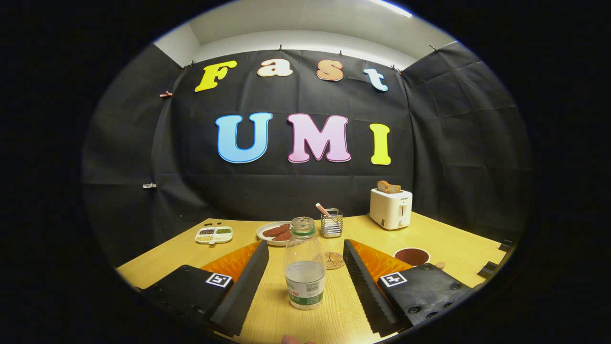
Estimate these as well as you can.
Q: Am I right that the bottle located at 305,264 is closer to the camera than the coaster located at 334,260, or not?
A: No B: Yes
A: B
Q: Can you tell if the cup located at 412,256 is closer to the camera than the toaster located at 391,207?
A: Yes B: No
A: A
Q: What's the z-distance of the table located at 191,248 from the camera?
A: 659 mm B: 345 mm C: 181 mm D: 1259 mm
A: B
